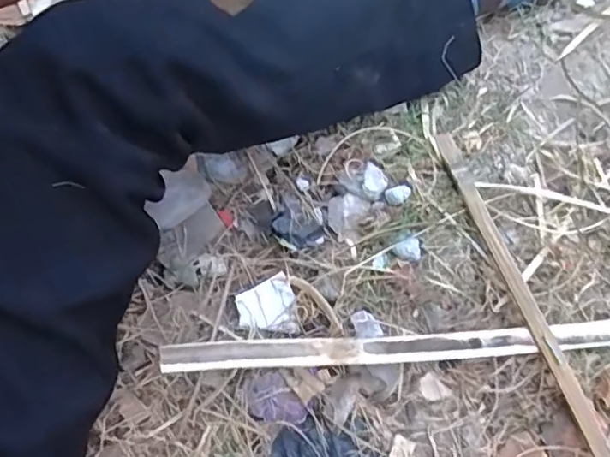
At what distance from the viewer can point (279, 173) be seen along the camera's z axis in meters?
0.51

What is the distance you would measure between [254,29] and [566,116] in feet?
1.00

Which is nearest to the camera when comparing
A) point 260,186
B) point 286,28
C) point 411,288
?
point 286,28

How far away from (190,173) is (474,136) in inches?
10.31

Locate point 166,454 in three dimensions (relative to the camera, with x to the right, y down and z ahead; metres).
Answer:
(-0.110, 0.180, 0.438)

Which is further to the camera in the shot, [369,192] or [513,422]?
[369,192]

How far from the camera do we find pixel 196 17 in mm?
385

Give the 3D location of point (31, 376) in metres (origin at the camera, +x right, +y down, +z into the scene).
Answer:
(-0.164, 0.089, 0.329)

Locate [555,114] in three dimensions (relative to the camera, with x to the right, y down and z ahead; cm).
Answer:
(23.6, -10.8, 51.7)

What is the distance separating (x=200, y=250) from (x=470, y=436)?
0.27 metres

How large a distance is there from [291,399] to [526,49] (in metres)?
0.40

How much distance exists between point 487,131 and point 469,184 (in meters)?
0.07

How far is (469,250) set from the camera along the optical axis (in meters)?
0.47

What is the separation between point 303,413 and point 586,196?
0.31 meters

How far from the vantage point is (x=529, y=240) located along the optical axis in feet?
1.57

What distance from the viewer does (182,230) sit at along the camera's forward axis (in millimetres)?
494

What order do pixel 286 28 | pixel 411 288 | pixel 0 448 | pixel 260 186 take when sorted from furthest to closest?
1. pixel 260 186
2. pixel 411 288
3. pixel 286 28
4. pixel 0 448

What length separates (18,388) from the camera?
1.062 ft

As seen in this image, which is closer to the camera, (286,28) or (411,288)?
(286,28)

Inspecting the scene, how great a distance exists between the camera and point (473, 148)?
1.645 ft

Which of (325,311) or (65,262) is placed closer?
(65,262)

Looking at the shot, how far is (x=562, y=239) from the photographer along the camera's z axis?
47.2 cm

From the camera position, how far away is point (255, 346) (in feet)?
1.35
